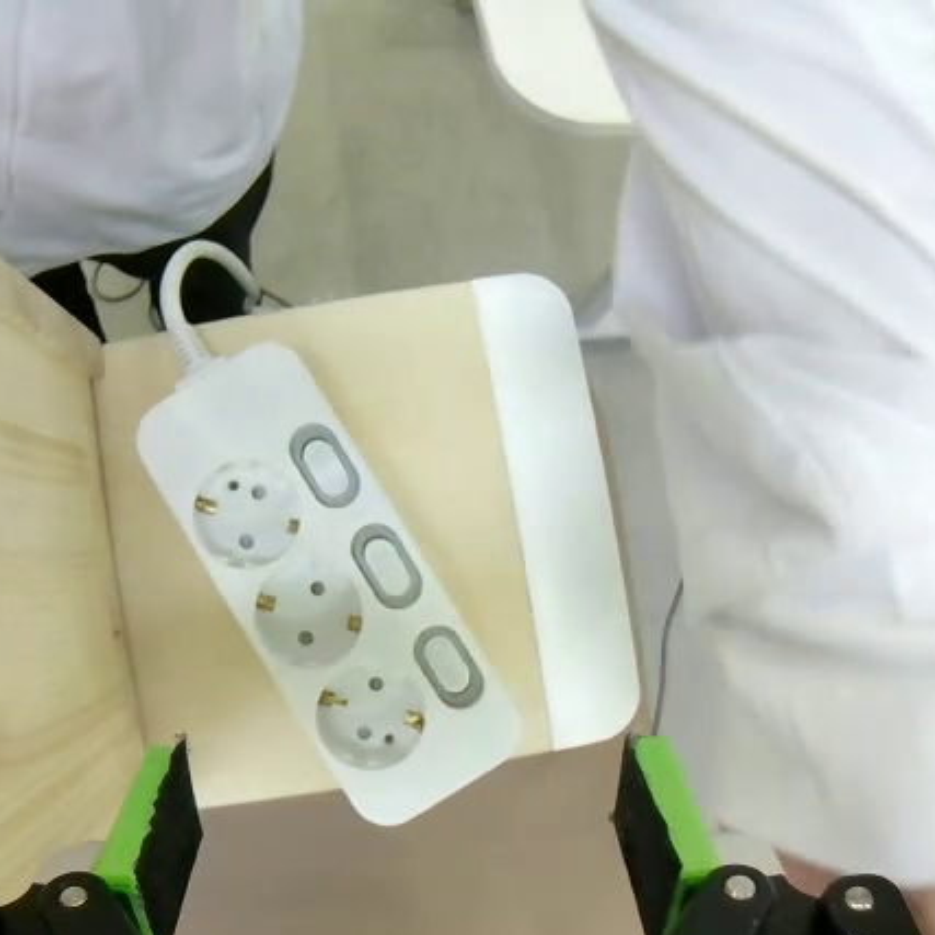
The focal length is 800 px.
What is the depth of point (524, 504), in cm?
32.7
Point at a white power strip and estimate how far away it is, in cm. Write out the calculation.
Location: (301, 537)
Opposite edges: (197, 373), (455, 790)
Size in the image = √((455 − 197)² + (790 − 373)²) = 490 px
True size ≈ 18.0 cm
Depth = focal length × true size ÷ size in the image = 800 × 18.0 ÷ 490 = 29.4 cm
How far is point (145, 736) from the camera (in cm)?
31.9
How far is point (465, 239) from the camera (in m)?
1.332
